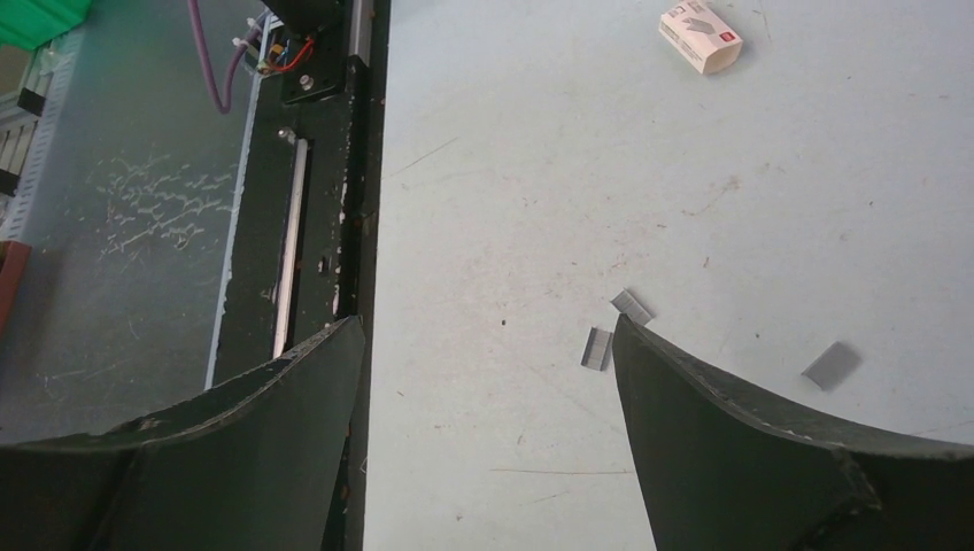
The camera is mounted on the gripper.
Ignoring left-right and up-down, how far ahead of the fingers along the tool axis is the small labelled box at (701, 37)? 25.8 cm
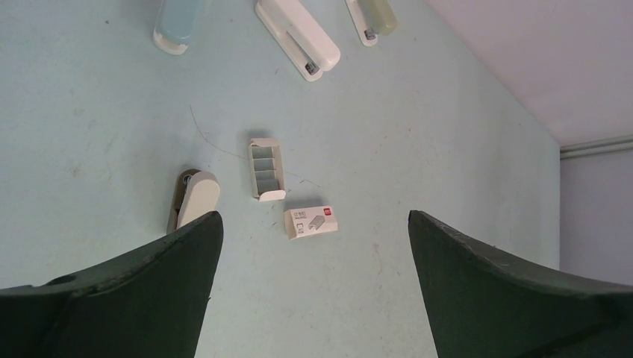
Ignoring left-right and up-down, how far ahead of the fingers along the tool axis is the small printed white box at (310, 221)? 10.0 cm
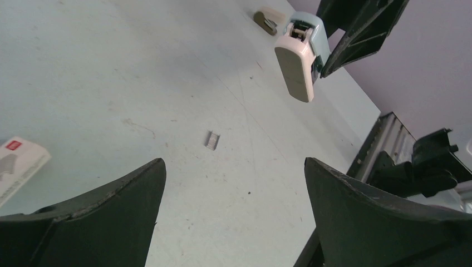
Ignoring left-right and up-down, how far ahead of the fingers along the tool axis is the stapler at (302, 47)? 9.4 cm
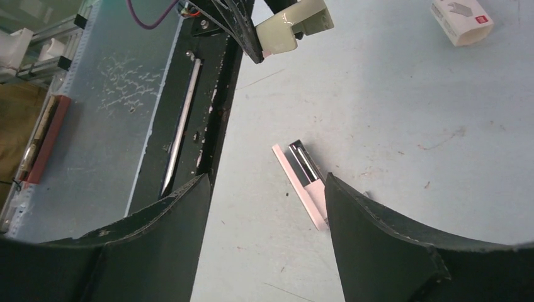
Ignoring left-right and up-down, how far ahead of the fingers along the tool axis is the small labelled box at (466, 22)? 16.4 cm
